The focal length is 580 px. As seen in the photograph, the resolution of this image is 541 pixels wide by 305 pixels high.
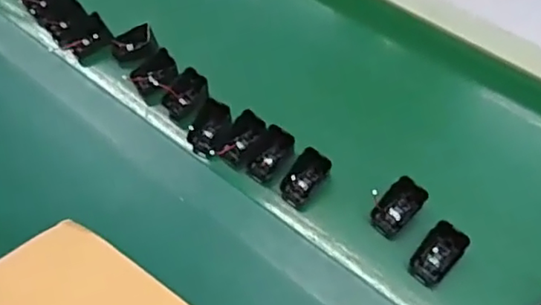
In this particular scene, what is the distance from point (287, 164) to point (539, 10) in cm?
52.2

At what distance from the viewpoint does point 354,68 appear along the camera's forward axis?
2.758 ft

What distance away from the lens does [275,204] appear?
2.456 feet

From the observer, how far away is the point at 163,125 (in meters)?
0.819

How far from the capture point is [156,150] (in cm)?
80.2

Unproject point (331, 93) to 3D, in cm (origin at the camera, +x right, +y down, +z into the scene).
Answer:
(8.9, -8.6, 84.6)

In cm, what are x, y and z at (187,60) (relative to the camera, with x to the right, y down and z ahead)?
(-12.8, -14.2, 89.4)

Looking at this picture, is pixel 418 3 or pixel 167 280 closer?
pixel 167 280

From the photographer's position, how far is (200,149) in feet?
2.619

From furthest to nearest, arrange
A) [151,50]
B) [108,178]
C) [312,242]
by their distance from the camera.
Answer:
[151,50], [108,178], [312,242]

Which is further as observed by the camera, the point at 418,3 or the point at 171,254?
the point at 418,3

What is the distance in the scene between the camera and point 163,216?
0.755 m

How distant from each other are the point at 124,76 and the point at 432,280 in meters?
0.514

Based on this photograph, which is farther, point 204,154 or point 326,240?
point 204,154

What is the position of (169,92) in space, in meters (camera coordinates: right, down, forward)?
(-0.143, -0.085, 0.822)

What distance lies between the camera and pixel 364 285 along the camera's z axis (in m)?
0.672

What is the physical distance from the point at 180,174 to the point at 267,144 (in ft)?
0.409

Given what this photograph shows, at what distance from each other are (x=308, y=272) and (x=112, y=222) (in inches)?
10.39

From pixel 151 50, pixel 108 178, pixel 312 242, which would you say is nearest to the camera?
pixel 312 242

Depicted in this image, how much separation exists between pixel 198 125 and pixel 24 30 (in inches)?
13.78

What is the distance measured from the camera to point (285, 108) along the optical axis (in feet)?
2.819

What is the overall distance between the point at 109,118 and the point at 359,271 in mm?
410

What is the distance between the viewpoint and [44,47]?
906 millimetres
